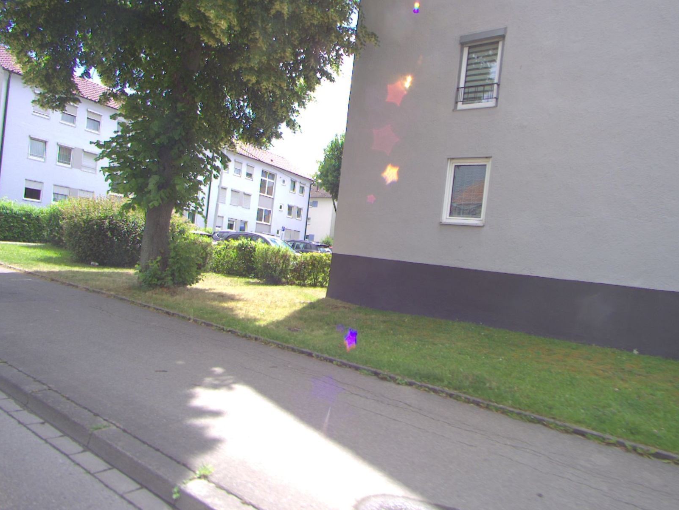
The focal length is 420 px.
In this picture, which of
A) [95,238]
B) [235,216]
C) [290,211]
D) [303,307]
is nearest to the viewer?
[303,307]

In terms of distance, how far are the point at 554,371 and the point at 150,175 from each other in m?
8.61

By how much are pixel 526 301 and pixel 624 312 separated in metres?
1.64

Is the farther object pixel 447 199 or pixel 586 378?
pixel 447 199

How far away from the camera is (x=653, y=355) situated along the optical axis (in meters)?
6.88

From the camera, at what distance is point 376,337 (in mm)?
6987

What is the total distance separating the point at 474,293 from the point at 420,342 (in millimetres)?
2569

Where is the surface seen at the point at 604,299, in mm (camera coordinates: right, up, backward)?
(4781, -769, -7372)

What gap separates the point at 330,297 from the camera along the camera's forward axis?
10.8m

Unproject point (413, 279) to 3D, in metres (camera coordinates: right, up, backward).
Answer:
(1.71, -0.55, -9.56)

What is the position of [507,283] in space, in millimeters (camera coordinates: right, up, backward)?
(3400, -556, -8346)

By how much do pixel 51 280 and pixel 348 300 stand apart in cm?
684

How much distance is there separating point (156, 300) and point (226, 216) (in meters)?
31.9

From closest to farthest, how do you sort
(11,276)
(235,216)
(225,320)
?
(225,320) < (11,276) < (235,216)

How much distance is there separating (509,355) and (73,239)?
43.6 feet

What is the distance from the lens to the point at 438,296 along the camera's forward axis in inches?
361

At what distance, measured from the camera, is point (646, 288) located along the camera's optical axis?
7.01 metres

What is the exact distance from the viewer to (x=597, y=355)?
21.0 feet

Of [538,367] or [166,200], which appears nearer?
[538,367]

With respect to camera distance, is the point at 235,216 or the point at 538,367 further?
the point at 235,216

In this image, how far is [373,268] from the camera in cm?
1017

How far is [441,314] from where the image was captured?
29.8 ft

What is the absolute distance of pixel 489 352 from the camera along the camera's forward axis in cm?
629
